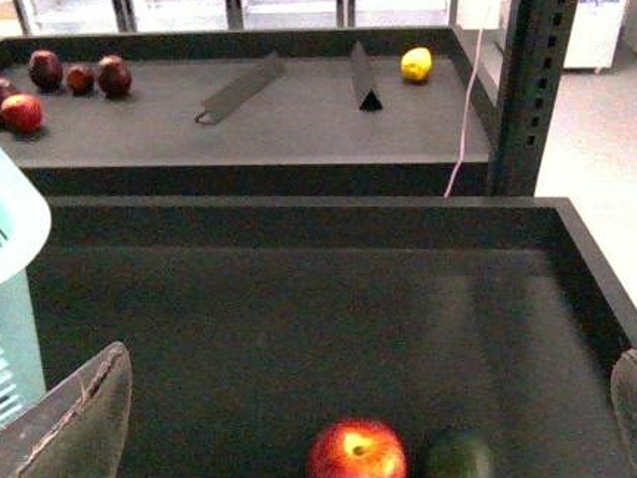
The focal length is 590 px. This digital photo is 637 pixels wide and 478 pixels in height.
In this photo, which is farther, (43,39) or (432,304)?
(43,39)

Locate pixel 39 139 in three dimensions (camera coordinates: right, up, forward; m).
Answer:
(-0.527, 0.188, 1.105)

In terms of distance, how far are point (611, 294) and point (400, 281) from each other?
9.66 inches

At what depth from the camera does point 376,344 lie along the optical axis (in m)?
0.660

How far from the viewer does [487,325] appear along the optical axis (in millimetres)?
682

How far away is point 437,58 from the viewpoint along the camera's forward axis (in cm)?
142.5

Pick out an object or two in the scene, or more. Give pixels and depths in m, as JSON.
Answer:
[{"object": "dark upright post", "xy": [544, 24], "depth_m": 0.644}]

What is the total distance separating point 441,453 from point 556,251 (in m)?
0.363

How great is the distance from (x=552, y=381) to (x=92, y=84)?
1138 mm

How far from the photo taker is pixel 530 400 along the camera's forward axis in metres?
0.583

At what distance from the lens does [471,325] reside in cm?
68.3

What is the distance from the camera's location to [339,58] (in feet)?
4.752

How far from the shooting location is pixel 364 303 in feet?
2.356

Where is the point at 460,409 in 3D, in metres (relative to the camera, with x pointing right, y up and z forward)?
(0.139, -0.167, 0.573)

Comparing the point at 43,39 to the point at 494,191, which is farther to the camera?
the point at 43,39

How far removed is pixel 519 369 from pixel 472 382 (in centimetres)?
5.7

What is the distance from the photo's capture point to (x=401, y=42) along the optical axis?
142.8 centimetres
